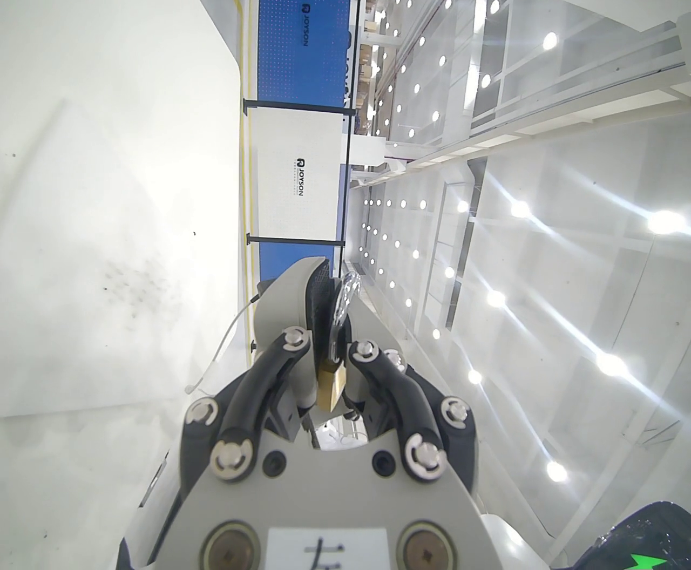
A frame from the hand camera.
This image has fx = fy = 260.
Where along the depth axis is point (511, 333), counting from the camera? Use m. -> 3.46 metres, roughly.
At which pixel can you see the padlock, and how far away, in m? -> (331, 385), 0.12 metres
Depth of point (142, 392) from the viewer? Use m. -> I'd say 0.27 metres.
